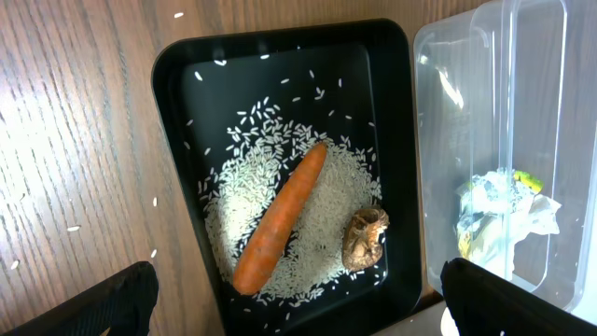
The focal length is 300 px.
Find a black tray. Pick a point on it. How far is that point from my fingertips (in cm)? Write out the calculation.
Where the fingertips would meet: at (297, 276), depth ≈ 9.5 cm
Black tray: at (355, 51), depth ≈ 25.8 cm
Ahead = object depth - fingertip depth = 25.8 - 9.5 = 16.3 cm
Right of the fingertips ≈ 4.8 cm
Down from the fingertips ≈ -13.3 cm
Straight-line distance = sqrt(ahead^2 + right^2 + down^2) = sqrt(16.3^2 + 4.8^2 + (-13.3)^2) = 21.6 cm
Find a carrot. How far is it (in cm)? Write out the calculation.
Position in the image: (262, 253)
Edge pixels: (241, 293), (319, 143)
Size in pixels = sqrt((319 - 241)^2 + (293 - 143)^2) = 169 px
Actual size ≈ 13.3 cm
Depth = focal length * actual size / size in pixels = 300 * 13.3 / 169 = 23.6 cm
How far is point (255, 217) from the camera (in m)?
0.25
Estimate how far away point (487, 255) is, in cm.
33.7
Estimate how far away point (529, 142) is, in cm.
32.4
